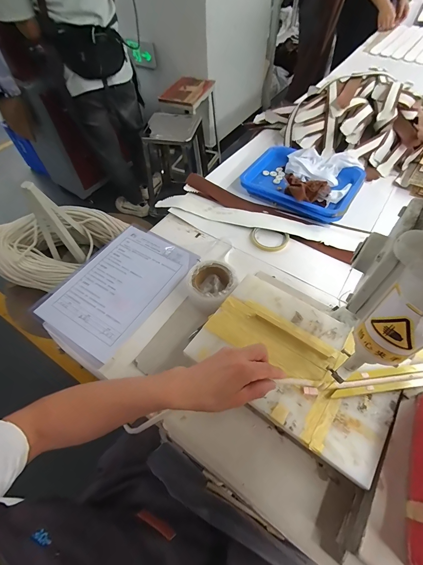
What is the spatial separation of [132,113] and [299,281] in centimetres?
129.2

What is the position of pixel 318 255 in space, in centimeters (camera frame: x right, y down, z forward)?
(24.7, -6.1, 62.5)

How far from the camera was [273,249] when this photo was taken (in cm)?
64.0

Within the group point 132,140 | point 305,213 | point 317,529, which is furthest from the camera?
point 132,140

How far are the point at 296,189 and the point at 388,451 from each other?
21.07 inches

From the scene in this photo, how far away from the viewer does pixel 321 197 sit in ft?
2.154

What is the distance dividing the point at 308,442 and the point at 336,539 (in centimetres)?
12.1

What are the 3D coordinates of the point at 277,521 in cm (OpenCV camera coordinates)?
(8.8, 32.1, 36.3)

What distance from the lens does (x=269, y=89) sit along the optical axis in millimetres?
2126

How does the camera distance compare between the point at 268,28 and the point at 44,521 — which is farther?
the point at 268,28

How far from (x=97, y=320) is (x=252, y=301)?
0.307 metres

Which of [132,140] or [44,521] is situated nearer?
[44,521]

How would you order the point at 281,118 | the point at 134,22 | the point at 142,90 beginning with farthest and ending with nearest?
the point at 142,90
the point at 134,22
the point at 281,118

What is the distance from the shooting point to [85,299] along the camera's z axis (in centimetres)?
56.4

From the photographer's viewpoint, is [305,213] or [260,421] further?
[305,213]

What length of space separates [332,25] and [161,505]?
2687 millimetres

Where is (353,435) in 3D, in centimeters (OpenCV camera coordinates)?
(19.1, 20.5, 36.4)

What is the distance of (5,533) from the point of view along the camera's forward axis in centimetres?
24.3

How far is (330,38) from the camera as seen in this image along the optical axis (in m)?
1.918

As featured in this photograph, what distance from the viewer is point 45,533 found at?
276mm

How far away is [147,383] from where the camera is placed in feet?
1.210

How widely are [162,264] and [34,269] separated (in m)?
0.507

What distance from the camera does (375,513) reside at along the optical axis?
1.039ft
